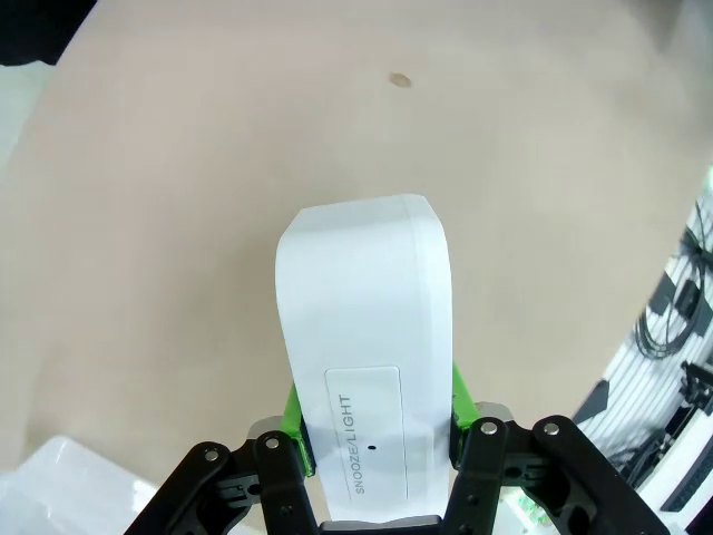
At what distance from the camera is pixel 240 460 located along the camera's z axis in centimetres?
10.3

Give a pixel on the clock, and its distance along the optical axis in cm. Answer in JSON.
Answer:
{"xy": [362, 323], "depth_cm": 10.3}

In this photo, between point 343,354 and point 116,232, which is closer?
point 343,354

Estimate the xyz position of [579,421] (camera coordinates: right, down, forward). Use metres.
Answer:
(0.373, 0.247, 0.569)

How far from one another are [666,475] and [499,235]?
0.794 metres

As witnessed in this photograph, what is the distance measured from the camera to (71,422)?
295 millimetres

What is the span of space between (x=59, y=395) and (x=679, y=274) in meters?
0.883

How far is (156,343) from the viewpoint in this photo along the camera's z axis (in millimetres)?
292

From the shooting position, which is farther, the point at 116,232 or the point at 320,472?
the point at 116,232

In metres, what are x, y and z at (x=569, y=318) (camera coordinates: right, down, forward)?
(0.207, 0.043, 0.351)

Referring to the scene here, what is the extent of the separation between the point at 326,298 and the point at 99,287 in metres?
0.258

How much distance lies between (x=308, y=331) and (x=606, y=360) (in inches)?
15.90

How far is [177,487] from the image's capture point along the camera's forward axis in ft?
0.287

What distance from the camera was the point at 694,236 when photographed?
53.1 cm

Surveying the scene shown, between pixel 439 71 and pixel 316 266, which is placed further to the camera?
pixel 439 71

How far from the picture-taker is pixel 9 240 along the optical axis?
24.7 centimetres

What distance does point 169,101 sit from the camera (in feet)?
0.815

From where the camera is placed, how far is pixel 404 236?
9.9 centimetres
